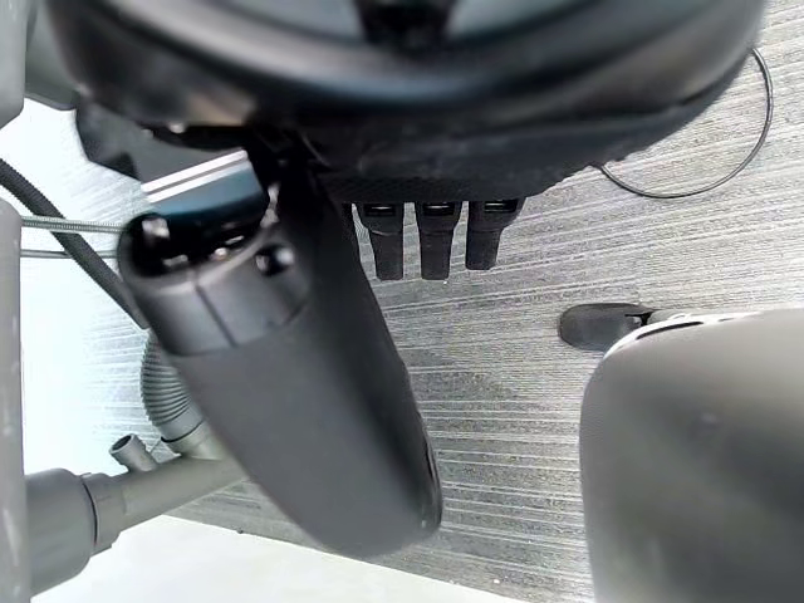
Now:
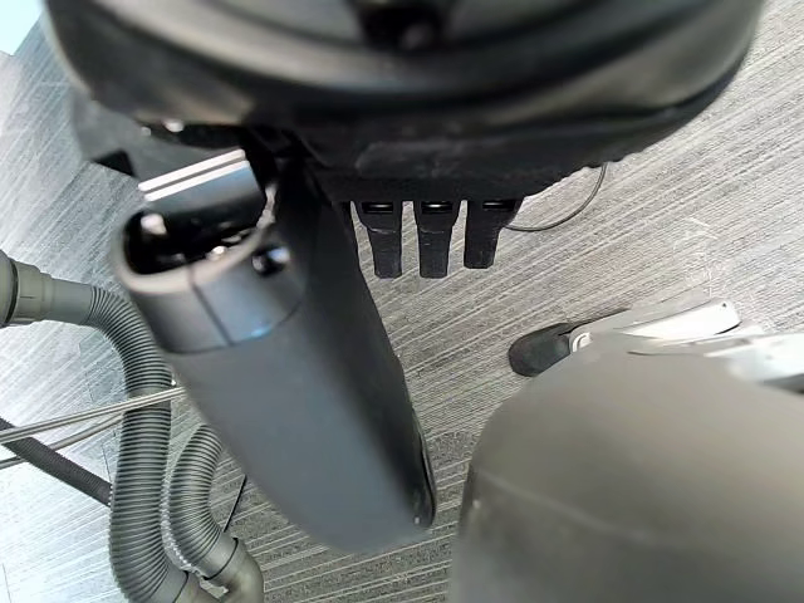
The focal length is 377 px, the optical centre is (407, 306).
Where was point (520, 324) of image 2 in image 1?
[586, 291]
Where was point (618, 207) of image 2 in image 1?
[750, 201]
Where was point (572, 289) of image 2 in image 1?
[658, 273]
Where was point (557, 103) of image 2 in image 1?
on the gripper
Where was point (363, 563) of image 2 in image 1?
hidden
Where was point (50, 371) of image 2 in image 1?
[100, 188]
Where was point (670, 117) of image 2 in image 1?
on the gripper
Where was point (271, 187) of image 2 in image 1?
on the gripper
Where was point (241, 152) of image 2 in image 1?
on the gripper
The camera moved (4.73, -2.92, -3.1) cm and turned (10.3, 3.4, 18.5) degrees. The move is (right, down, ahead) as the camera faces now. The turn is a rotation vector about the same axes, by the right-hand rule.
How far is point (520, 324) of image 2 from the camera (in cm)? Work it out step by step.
In image 1: (586, 291)
Lens distortion: small
With the camera's turn undone = (586, 291) rotated by (-10.3, -3.4, -18.5) degrees = (556, 306)
Parallax in x = 556 - 520 = 36 px
Pixels from centre = 556 - 407 = 149 px
Depth = (focal length * move right - pixels from centre * move ahead) / parallax = (377 * 4.73 - 149 * (-3.1)) / 36 = (1783.21 - (-461.9)) / 36 = 2245.11 / 36 = 62.4 cm
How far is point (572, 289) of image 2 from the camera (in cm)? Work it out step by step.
In image 1: (658, 273)
Lens distortion: small
With the camera's turn undone = (658, 273) rotated by (-10.3, -3.4, -18.5) degrees = (612, 269)
Parallax in x = 612 - 572 = 40 px
Pixels from centre = 612 - 407 = 205 px
Depth = (focal length * move right - pixels from centre * move ahead) / parallax = (377 * 4.73 - 205 * (-3.1)) / 40 = (1783.21 - (-635.5)) / 40 = 2418.71 / 40 = 60.5 cm
